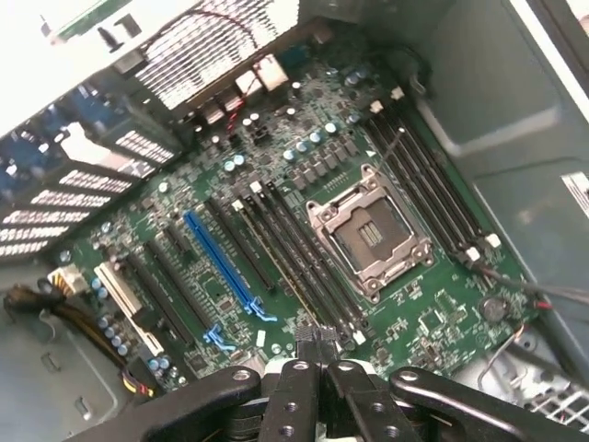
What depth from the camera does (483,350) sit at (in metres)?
0.32

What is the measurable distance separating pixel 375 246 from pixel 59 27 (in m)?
0.28

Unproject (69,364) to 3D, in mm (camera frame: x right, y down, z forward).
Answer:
(-163, 101, 261)

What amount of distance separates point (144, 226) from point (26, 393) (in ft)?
0.45

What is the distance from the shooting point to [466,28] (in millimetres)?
212

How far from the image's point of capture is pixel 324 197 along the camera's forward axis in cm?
30.8

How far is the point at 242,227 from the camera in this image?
30.7 cm

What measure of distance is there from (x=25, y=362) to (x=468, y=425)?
10.33 inches

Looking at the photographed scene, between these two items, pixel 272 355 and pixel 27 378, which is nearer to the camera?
pixel 27 378

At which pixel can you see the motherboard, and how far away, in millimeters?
(276, 212), 304 millimeters

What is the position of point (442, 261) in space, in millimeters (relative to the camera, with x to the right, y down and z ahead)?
(129, 31, 313)

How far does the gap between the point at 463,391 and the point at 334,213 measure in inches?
8.64

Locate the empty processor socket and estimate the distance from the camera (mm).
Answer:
(369, 235), 308 mm

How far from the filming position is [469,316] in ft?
1.03

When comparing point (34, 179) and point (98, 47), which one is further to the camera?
point (34, 179)

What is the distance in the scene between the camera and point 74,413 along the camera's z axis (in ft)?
0.78

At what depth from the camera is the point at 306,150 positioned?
304 mm

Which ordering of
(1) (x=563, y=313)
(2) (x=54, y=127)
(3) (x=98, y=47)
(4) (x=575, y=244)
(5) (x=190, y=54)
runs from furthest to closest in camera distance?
(1) (x=563, y=313) → (4) (x=575, y=244) → (5) (x=190, y=54) → (2) (x=54, y=127) → (3) (x=98, y=47)

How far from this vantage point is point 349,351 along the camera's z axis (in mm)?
311
